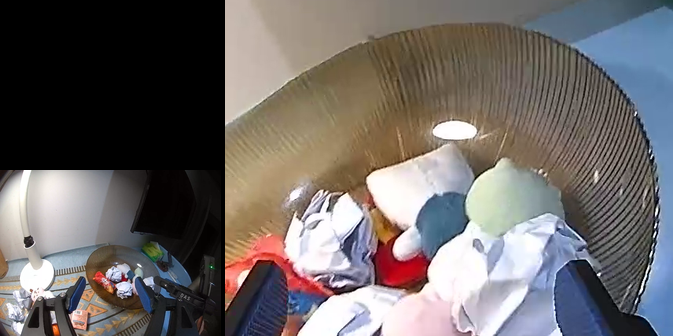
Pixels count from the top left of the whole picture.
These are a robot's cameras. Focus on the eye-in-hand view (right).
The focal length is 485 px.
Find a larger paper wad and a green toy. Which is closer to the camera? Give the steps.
Larger paper wad: pixel (515, 287), depth ≈ 16.5 cm
Green toy: pixel (511, 196), depth ≈ 22.0 cm
Depths: 16.5 < 22.0
Closer to the camera: larger paper wad
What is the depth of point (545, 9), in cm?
39.9
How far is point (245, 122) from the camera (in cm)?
31.1
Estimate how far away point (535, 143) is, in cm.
26.3
